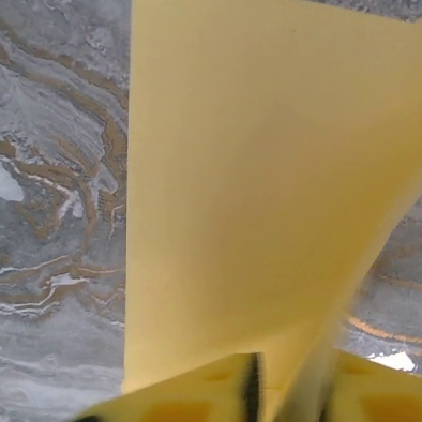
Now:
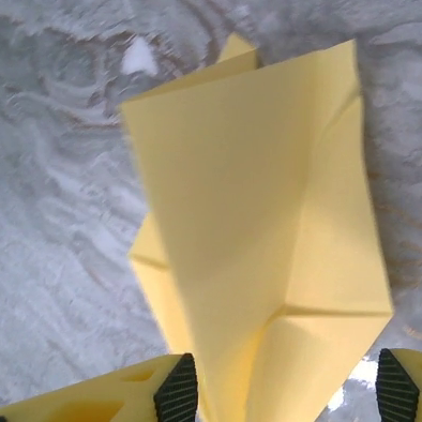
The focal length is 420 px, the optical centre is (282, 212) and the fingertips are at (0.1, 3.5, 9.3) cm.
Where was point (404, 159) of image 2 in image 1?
out of view
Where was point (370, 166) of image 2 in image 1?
[398, 241]
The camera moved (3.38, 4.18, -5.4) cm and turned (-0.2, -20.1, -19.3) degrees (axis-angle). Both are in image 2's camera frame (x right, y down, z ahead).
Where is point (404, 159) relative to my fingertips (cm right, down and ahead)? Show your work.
Same point in image 1: out of view, so can't triangulate
Depth ≈ 14.9 cm
Right of the camera = (x - centre x) × depth / focal length = (404 - 282) × 14.9 / 420 = 4.3 cm
Down from the camera = (y - centre y) × depth / focal length = (159 - 212) × 14.9 / 420 = -1.9 cm
From the fingertips = (right, down, depth) - fingertips = (4.3, -1.9, 14.9) - (0.1, 3.5, 9.3) = (4.2, -5.4, 5.6) cm
Would the fingertips close on that exact spot? no
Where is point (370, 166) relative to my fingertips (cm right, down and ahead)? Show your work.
Same point in image 1: (398, 241)
Lens distortion: small
With the camera's turn undone = (398, 241) rotated by (0.2, 20.1, 19.3) degrees = (558, 315)
Parallax in x = 558 - 370 = 188 px
Pixels from centre = 558 - 282 = 276 px
Depth = (focal length × move right - pixels from centre × move ahead) / parallax = (420 × 3.38 - 276 × (-5.4)) / 188 = (1419.6 - (-1490.4)) / 188 = 2910 / 188 = 15.5 cm
Right of the camera = (x - centre x) × depth / focal length = (370 - 282) × 15.5 / 420 = 3.2 cm
Down from the camera = (y - centre y) × depth / focal length = (166 - 212) × 15.5 / 420 = -1.7 cm
From the fingertips = (right, down, depth) - fingertips = (3.2, -1.7, 15.5) - (0.1, 3.5, 9.3) = (3.1, -5.2, 6.2) cm
Would the fingertips close on that exact spot? no
